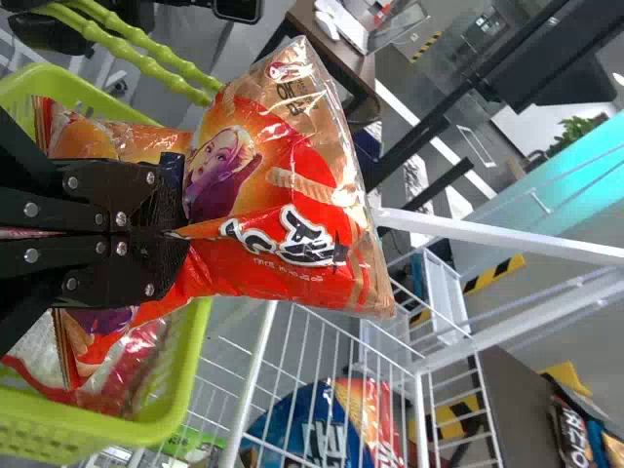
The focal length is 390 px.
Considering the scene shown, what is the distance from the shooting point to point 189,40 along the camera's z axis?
139.6 centimetres

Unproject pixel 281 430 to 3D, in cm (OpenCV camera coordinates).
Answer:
(-4.4, 24.9, 47.8)

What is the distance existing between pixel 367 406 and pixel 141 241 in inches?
15.83

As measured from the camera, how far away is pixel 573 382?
1.345m

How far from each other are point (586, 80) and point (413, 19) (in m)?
0.730

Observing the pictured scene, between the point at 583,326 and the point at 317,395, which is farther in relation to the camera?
the point at 583,326

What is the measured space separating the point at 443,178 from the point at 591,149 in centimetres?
73.3

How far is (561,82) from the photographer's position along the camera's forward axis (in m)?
1.509

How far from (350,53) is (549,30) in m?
0.824

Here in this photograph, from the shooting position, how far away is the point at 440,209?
4.103 metres

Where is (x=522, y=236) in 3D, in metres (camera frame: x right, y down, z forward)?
(0.208, 0.005, 0.386)

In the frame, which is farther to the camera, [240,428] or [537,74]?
[537,74]

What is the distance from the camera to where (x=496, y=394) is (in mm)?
1044

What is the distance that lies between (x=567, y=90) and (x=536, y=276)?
31.74 inches

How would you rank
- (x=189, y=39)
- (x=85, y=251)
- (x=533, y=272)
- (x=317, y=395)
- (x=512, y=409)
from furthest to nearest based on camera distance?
1. (x=533, y=272)
2. (x=189, y=39)
3. (x=512, y=409)
4. (x=317, y=395)
5. (x=85, y=251)

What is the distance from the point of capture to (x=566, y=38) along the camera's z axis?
1430 mm

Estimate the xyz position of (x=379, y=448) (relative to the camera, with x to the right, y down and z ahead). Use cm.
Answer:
(7.4, 25.3, 44.3)

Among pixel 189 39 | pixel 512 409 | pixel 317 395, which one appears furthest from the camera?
pixel 189 39

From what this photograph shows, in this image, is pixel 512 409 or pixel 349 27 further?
pixel 349 27

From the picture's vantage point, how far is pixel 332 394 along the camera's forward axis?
1.553ft

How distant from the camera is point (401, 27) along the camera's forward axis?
1447 millimetres

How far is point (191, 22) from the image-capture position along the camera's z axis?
134.8 centimetres

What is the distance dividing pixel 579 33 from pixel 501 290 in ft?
3.683
